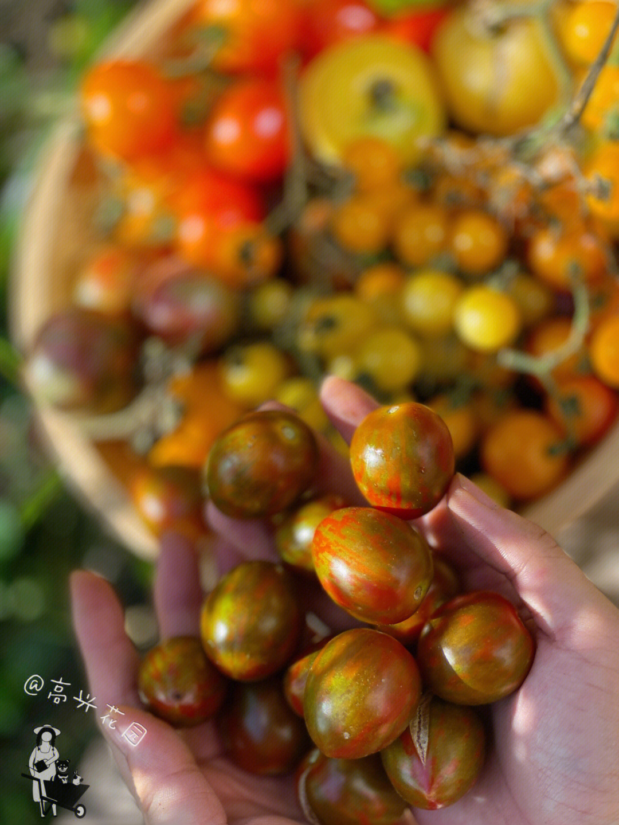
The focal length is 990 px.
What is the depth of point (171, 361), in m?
0.334
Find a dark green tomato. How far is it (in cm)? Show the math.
Pixel: (359, 693)
Edge pixels: (331, 755), (386, 634)
Span in the image = √((386 - 331)² + (755 - 634)²) = 133 px
Real span ≈ 3.1 cm
Depth = focal length · real span / span in the image = 990 · 3.1 / 133 = 23.1 cm
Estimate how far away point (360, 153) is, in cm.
34.0
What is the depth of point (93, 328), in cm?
33.4
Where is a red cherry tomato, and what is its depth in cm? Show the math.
Pixel: (402, 458)
Edge pixels: (397, 404), (408, 518)
Span in the image = √((408 - 397)² + (518 - 404)²) = 115 px
Real span ≈ 2.8 cm
Depth = focal length · real span / span in the image = 990 · 2.8 / 115 = 24.1 cm
